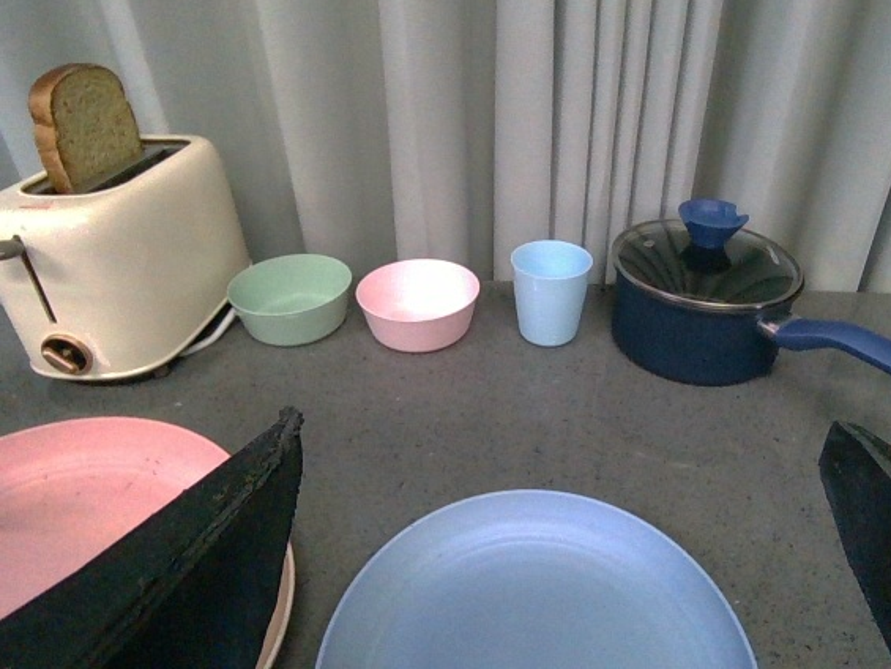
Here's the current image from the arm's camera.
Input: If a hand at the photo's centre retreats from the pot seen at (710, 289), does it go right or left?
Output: Left.
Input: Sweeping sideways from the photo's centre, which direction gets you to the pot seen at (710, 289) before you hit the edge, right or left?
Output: Right.
